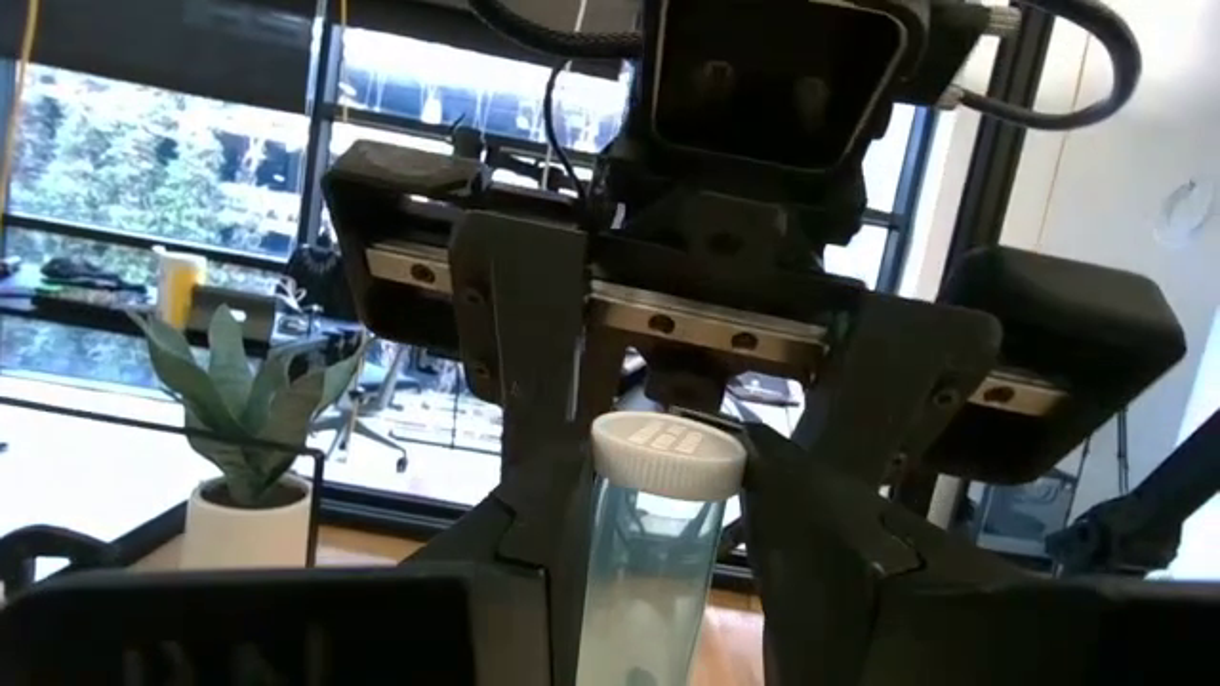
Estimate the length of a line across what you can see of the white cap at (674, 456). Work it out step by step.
True size ≈ 2.4 cm
Edges: (593, 442), (743, 469)
Apparent size = √((743 - 593)² + (469 - 442)²) = 152 px
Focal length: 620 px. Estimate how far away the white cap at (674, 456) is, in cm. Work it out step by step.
Distance from the camera = focal length × true size / apparent size = 620 × 2.4 / 152 = 9.8 cm
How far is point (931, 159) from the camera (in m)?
2.873
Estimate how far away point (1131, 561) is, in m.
0.666
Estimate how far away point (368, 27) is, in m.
2.890
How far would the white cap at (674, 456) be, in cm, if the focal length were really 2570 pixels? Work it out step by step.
Distance from the camera = focal length × true size / apparent size = 2570 × 2.4 / 152 = 40.6 cm
